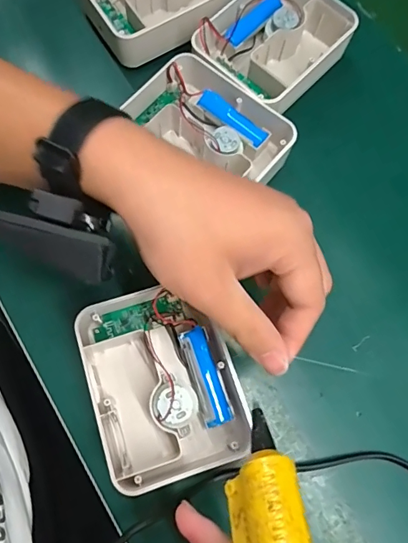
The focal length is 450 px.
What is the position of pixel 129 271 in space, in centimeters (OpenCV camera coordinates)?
(-6.2, 0.0, 36.6)

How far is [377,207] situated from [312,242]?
179 millimetres

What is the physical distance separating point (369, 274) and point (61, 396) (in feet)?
0.882

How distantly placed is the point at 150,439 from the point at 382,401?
7.00 inches

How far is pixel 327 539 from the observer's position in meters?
0.325

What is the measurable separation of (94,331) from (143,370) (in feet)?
0.155

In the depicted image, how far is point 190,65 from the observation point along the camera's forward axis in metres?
0.383

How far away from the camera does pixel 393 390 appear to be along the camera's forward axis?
0.350m

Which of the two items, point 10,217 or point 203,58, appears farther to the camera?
point 203,58

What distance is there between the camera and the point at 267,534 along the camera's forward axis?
217 millimetres

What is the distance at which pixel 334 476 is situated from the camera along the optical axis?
33.3 cm

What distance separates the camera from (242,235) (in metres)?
0.224

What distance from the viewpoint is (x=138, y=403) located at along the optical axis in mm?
331

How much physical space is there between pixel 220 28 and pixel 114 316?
0.272m

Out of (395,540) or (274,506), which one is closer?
(274,506)

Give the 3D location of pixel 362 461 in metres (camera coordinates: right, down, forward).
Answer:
(0.116, 0.139, 0.336)

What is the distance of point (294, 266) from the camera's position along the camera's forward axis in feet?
0.772

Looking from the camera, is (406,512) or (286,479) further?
(406,512)

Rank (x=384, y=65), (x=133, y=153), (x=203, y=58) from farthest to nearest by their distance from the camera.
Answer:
(x=384, y=65), (x=203, y=58), (x=133, y=153)

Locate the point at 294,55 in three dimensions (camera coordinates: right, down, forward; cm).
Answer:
(8.6, -20.6, 42.0)

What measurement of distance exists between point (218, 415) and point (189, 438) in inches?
1.48

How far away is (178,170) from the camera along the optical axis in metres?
0.221

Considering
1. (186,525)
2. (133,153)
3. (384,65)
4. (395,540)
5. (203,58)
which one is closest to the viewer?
(133,153)
